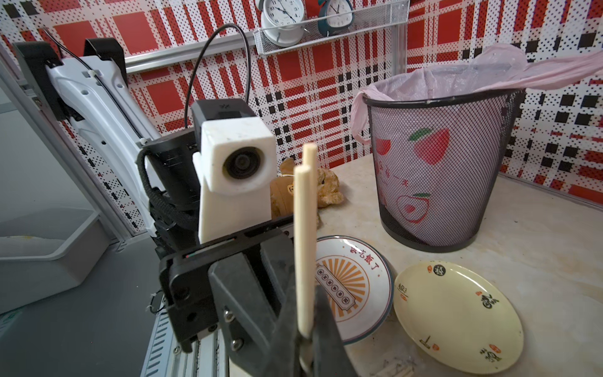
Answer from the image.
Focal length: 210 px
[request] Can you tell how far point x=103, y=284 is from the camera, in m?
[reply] About 0.502 m.
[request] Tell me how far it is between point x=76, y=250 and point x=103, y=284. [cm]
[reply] About 10.8 cm, straight-line.
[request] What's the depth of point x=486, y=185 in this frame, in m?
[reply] Roughly 0.346 m.
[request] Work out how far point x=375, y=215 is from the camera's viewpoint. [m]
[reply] The camera is 0.527 m from point x=375, y=215.
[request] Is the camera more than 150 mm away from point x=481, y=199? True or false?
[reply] true
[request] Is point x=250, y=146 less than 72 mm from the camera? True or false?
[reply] false
